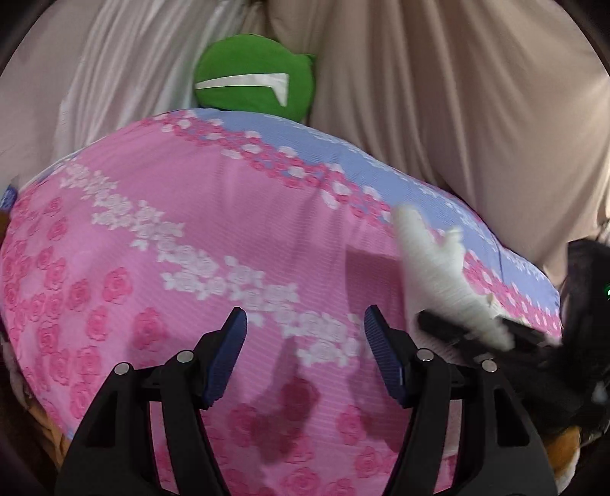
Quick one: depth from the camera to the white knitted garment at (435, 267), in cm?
That's 16.7cm.
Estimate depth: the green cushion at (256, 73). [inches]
I'd estimate 19.3in.
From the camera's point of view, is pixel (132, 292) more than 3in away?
yes
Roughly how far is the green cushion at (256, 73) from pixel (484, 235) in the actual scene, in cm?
The distance is about 79.0cm.
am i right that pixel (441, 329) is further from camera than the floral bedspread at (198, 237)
no
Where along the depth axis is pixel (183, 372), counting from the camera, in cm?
6.4cm, roughly.
